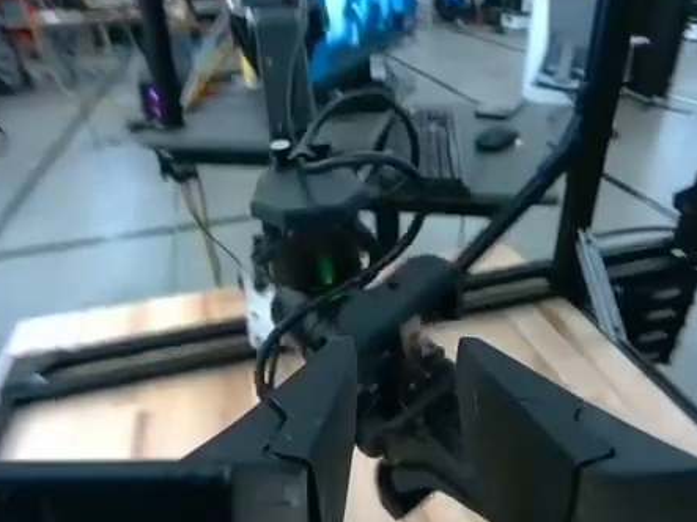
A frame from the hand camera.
### For this image, determine the depth of the spot at pixel column 565, row 496. Report lengths in m. Number only.
0.060

### For this image, is the spot at pixel column 323, row 264 less than 0.1 meters away from the camera?
nope

### What's the depth of the spot at pixel column 661, row 213 in this frame (m)? Number only.
2.574

### Which object, the spot at pixel column 211, row 415 or the spot at pixel column 41, row 332, has more distance to the camera?
spot at pixel column 41, row 332

### Looking at this photo, what's the depth of the spot at pixel column 464, row 327 (m)? Number only.
0.685

### Could you work out the distance between the spot at pixel column 661, row 213 and the spot at pixel column 211, row 415 (m)? Number only.
2.700

### Camera distance of the spot at pixel column 560, row 319 (m)? Number only.
0.687

### If you measured straight from the spot at pixel column 323, row 264 to the spot at pixel column 41, row 332 with a ruler, what would you get (m)? Number only.
0.600

